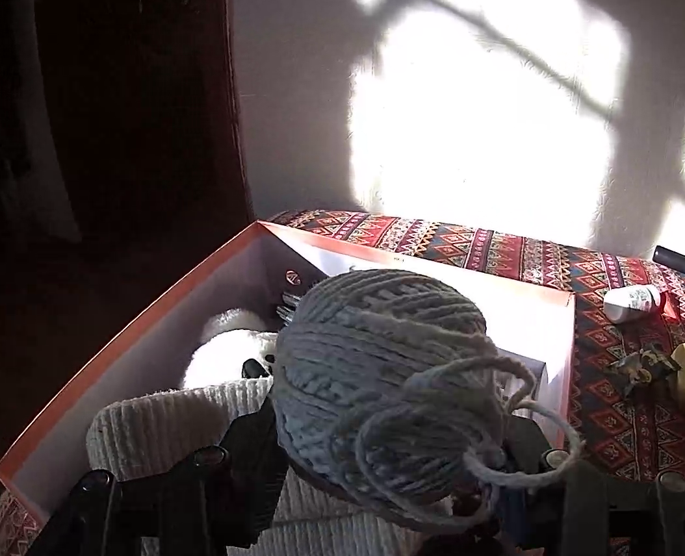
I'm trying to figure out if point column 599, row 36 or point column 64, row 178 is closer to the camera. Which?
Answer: Point column 599, row 36 sits closer.
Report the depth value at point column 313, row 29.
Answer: Close to 0.591 m.
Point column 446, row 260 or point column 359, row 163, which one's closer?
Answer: Should be point column 446, row 260.
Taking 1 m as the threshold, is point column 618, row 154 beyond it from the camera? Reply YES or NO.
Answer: NO
